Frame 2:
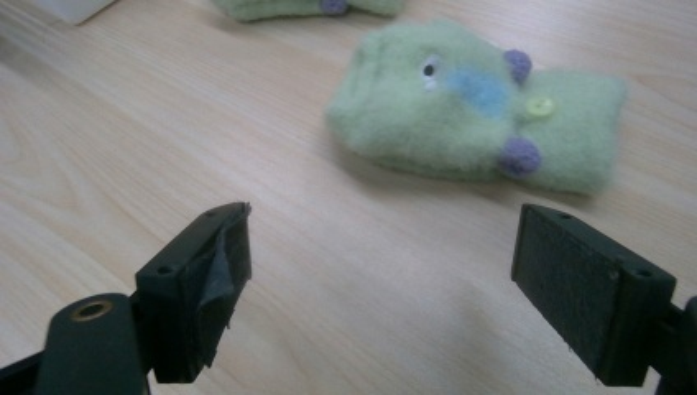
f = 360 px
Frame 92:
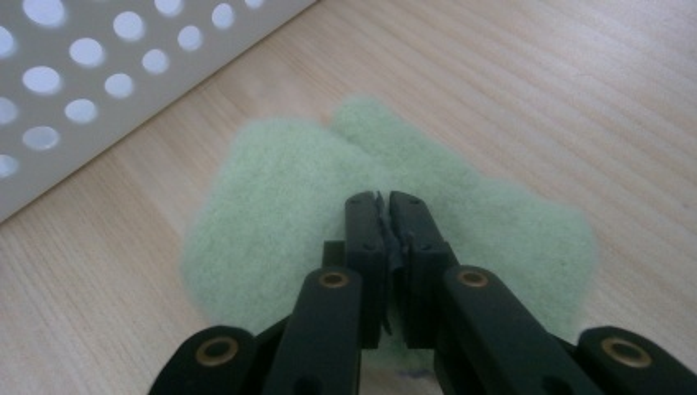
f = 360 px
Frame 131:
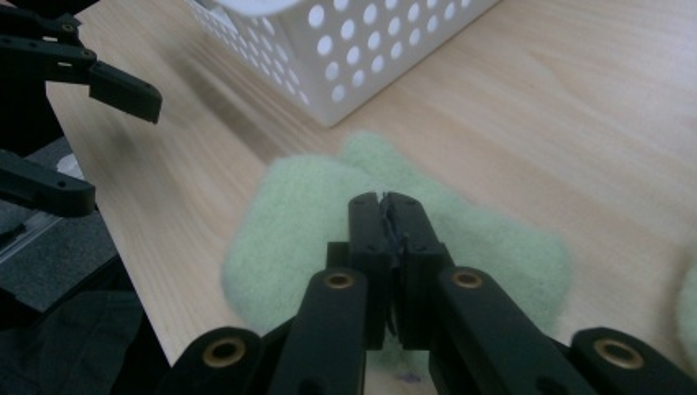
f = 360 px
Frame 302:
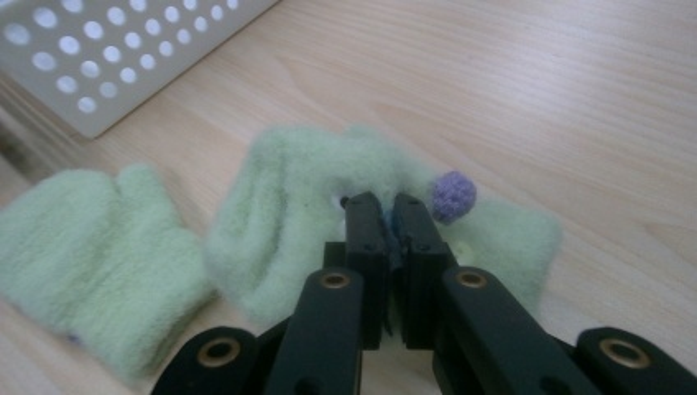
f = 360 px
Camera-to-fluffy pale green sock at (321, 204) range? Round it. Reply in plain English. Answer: 10 cm, roughly.
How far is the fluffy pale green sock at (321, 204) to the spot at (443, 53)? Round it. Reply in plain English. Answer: They're about 18 cm apart.
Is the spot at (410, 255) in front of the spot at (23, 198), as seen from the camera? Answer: Yes
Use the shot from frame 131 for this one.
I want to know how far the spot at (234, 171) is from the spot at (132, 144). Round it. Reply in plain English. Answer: 10 cm or so.
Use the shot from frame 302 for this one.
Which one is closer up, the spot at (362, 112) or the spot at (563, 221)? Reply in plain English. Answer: Looks like the spot at (563, 221).
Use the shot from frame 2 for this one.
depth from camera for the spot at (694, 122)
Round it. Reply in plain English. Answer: It's about 16 cm away.
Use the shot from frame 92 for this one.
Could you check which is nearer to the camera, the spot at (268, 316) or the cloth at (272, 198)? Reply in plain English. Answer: The spot at (268, 316), it seems.
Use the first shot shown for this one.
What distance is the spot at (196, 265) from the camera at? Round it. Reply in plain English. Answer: I'd say 7 cm.
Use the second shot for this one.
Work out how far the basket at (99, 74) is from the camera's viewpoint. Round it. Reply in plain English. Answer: It's 12 cm away.
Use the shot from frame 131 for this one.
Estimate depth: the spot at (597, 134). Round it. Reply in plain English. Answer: The camera is 18 cm from the spot at (597, 134).
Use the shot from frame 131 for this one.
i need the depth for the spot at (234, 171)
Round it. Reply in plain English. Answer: Roughly 22 cm from the viewpoint.
